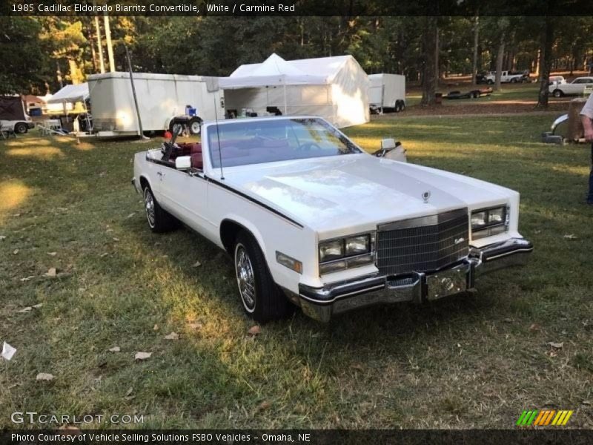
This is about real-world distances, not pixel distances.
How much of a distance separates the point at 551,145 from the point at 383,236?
1066 cm

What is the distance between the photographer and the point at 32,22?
1597 centimetres

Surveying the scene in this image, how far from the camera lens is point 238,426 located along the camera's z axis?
8.44ft

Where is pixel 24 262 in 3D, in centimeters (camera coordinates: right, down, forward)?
(-309, 46, 532)

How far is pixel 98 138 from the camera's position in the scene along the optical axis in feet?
69.4

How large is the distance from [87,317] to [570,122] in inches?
494

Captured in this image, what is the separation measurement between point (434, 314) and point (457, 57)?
5746 centimetres

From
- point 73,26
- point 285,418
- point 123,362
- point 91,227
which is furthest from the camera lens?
point 73,26

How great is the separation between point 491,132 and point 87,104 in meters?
26.0

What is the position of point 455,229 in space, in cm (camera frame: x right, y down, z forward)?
(108, 5, 319)

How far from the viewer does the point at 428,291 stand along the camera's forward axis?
300 centimetres

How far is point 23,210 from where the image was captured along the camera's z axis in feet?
26.4

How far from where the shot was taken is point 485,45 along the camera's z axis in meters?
59.0

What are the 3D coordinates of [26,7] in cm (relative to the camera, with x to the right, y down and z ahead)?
(-758, -604, 1316)

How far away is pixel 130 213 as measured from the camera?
7.43 metres

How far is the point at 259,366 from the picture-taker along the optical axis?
120 inches

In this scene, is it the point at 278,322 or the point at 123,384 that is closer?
the point at 123,384

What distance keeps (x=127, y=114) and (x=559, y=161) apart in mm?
15943

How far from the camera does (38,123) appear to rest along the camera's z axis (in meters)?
32.7

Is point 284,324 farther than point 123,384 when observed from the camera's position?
Yes

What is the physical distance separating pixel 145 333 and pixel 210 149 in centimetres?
178

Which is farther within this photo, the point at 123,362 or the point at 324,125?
the point at 324,125

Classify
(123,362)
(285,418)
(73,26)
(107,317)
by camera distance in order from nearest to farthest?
1. (285,418)
2. (123,362)
3. (107,317)
4. (73,26)
